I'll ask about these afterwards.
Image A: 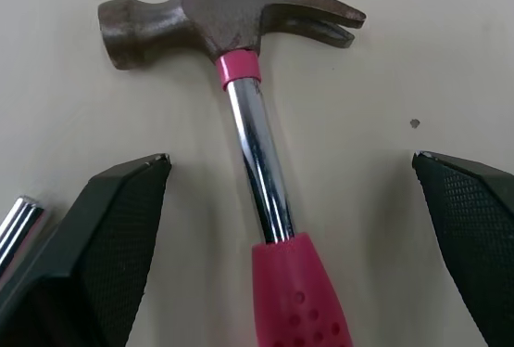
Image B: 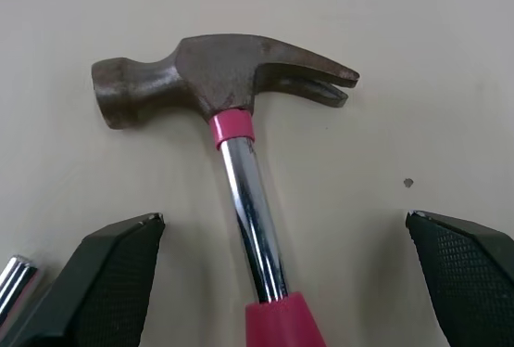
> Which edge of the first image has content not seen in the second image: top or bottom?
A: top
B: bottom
B
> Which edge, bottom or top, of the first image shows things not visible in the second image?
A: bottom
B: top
A
